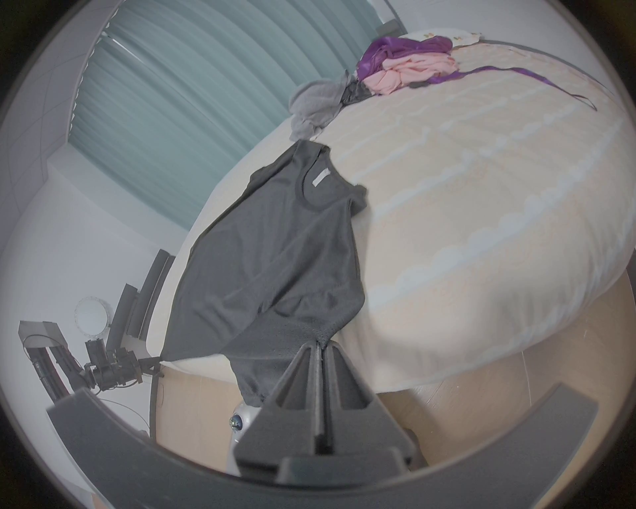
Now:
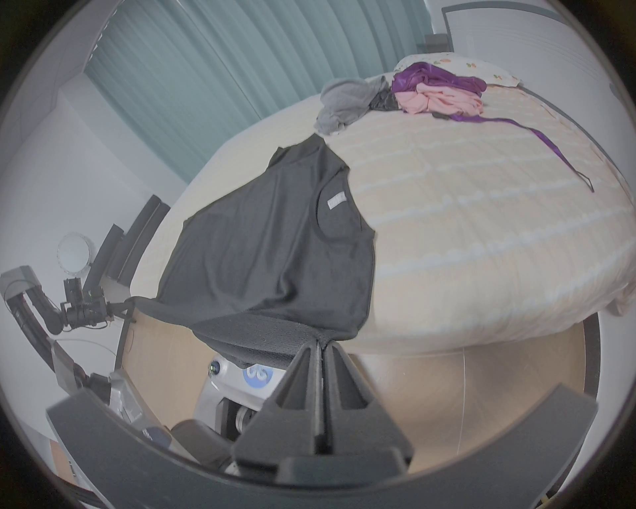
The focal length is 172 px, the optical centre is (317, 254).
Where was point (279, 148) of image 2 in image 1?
[260, 169]
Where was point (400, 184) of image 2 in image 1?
[401, 157]
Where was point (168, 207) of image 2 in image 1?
[174, 256]
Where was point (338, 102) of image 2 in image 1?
[307, 106]
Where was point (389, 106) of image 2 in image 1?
[361, 96]
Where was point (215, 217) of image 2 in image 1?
[208, 257]
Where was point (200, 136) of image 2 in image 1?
[193, 183]
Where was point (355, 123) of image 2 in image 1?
[332, 122]
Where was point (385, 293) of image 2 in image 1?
[429, 310]
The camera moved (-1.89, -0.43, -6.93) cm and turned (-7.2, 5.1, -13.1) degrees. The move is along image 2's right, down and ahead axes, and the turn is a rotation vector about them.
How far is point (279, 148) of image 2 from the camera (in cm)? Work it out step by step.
In image 1: (260, 169)
Lens distortion: too large to triangulate
Estimated depth: about 44.7 cm
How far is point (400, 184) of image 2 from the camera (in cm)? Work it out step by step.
In image 1: (401, 157)
Lens distortion: too large to triangulate
Estimated depth: about 24.0 cm
